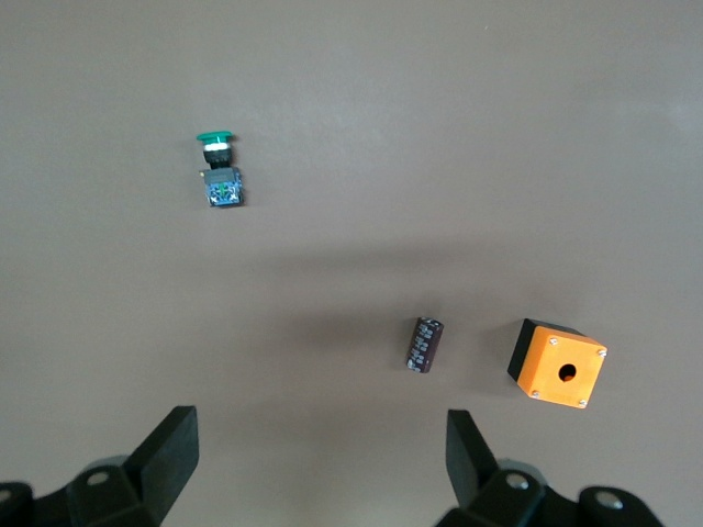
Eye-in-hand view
Judging by eye, the button located at (219, 170) is 17.9 inches from the camera.
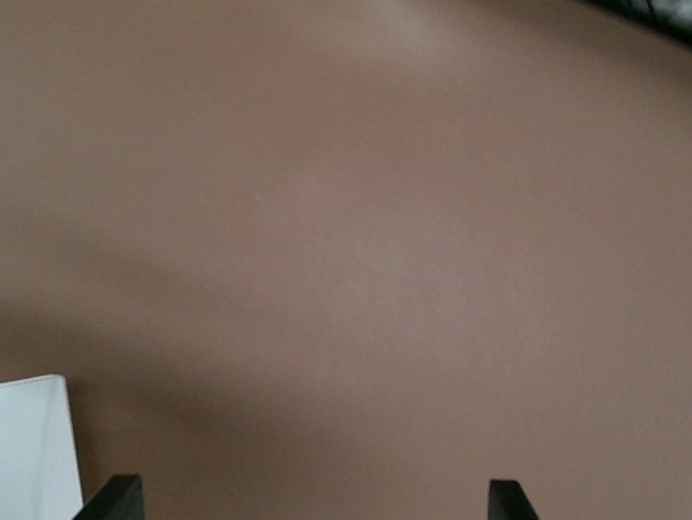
Judging by eye, point (268, 117) is 20.0 inches from the camera.
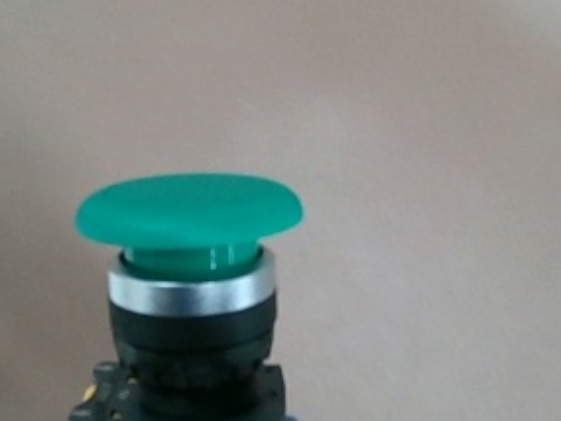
Judging by eye, point (187, 278) is 5.0 inches from the camera.
